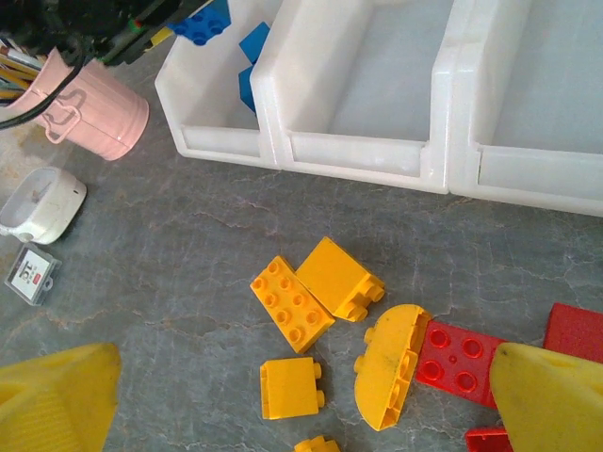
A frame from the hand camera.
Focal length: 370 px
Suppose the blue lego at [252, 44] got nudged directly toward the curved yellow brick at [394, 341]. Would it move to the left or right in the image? right
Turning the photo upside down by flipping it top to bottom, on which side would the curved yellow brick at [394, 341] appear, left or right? right
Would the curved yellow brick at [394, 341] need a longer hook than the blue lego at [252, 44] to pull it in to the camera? no
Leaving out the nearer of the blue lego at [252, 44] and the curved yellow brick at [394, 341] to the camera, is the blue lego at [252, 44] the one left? yes
